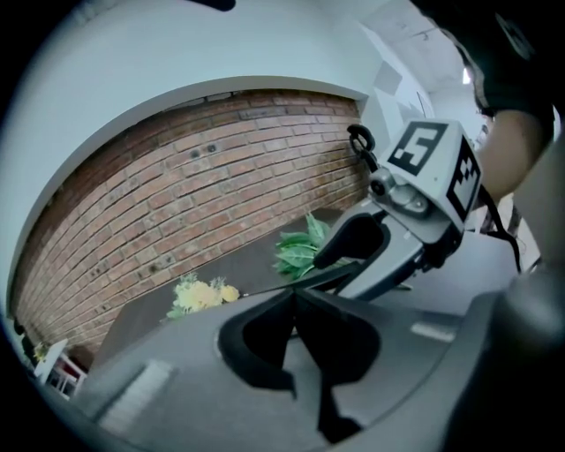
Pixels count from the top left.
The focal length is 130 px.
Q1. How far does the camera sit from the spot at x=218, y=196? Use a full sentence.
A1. The spot at x=218, y=196 sits 526 mm from the camera.

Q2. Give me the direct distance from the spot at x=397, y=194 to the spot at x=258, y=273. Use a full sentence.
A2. The direct distance between the spot at x=397, y=194 and the spot at x=258, y=273 works out to 372 mm.

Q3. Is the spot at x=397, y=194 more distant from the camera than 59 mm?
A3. Yes.

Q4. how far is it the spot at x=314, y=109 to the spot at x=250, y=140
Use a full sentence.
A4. In the real scene, the spot at x=314, y=109 and the spot at x=250, y=140 are separated by 459 mm, point to point.

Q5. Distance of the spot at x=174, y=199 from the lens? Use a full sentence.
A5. The distance between the lens and the spot at x=174, y=199 is 450 mm.

